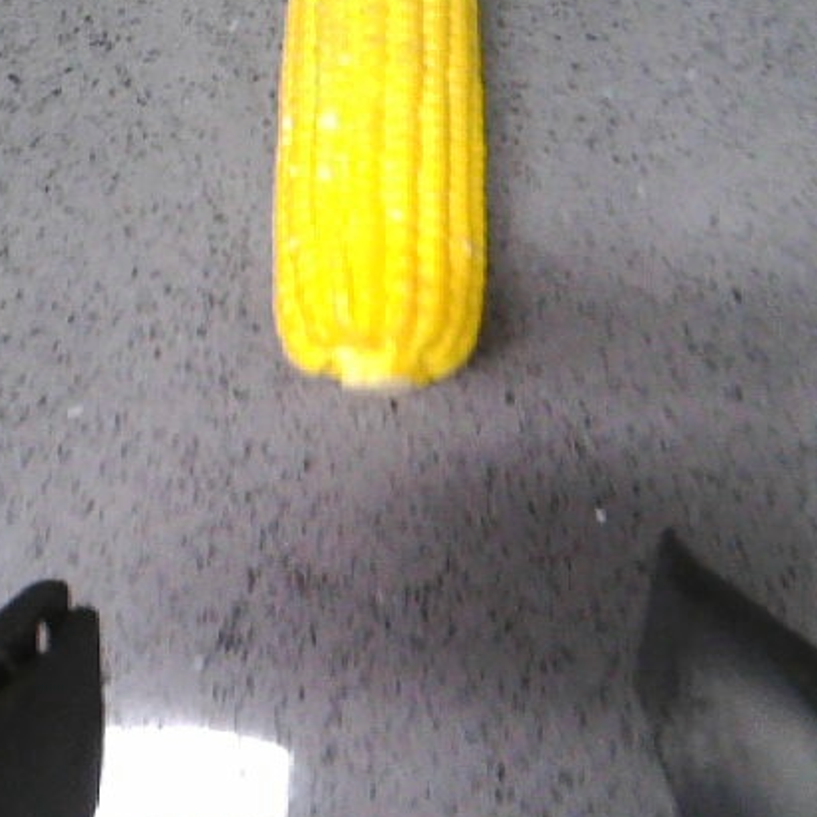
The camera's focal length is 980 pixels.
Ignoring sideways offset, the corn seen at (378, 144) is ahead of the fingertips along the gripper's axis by 132 millimeters.
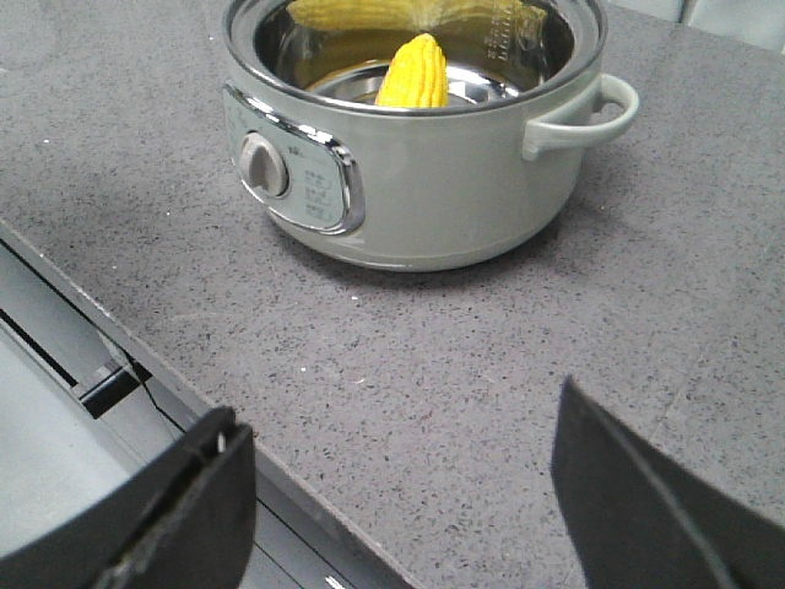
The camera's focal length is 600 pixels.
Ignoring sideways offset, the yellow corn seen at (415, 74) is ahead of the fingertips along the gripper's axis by 344 millimeters.
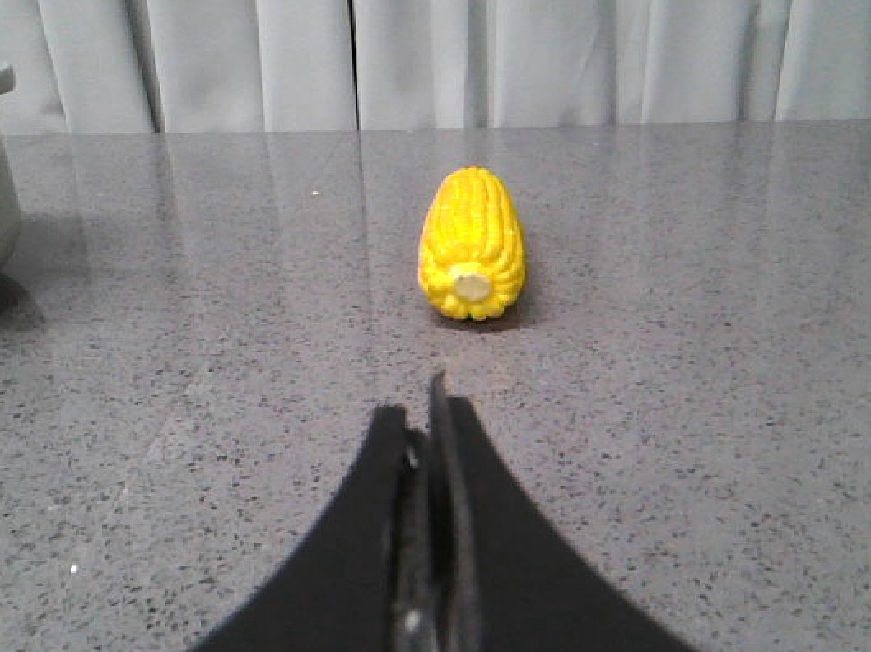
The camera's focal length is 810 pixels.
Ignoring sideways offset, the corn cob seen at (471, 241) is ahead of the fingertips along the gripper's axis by 253 millimeters.
